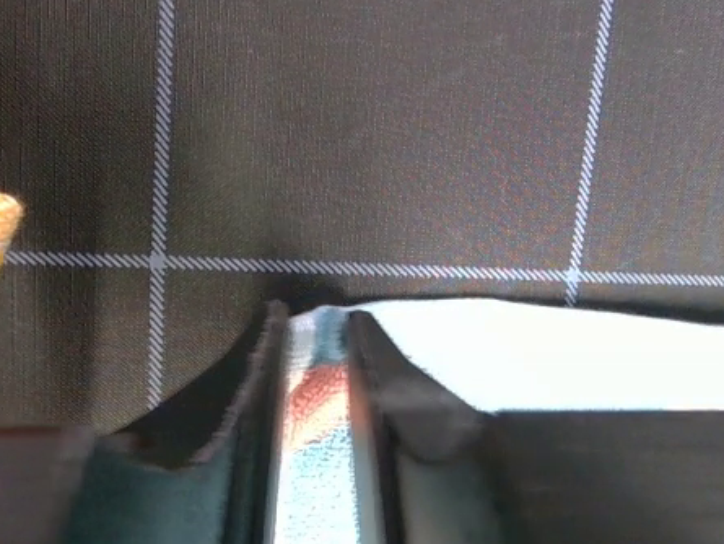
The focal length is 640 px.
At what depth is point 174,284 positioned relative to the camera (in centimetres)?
14.6

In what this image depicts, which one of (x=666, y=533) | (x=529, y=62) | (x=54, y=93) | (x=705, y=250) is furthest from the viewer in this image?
(x=705, y=250)

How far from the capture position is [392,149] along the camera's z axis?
15.1 cm

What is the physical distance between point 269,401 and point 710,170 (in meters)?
0.138

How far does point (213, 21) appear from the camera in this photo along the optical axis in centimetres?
13.7

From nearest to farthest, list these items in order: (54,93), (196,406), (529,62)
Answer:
(196,406)
(54,93)
(529,62)

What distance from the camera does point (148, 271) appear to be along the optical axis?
0.474ft

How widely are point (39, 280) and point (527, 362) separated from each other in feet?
0.392

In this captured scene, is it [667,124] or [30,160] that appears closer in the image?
[30,160]

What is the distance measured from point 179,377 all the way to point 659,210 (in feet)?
0.423

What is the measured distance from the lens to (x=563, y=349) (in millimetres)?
168

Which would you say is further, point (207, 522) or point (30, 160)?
point (30, 160)

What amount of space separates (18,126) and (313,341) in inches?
3.17

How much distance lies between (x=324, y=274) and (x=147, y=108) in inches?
2.18

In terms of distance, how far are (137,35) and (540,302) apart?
0.382 feet

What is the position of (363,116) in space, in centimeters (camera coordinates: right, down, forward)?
(0.0, -3.6, 14.8)

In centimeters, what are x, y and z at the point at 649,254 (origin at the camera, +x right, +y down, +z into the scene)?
(7.6, -0.5, 17.1)

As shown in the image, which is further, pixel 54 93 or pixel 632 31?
pixel 632 31

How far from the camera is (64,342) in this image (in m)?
0.143

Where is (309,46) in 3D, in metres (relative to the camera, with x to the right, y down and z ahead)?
(-0.012, -0.051, 0.143)

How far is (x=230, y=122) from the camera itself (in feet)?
0.466

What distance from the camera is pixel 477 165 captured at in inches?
6.16

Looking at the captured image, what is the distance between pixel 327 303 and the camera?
155 mm
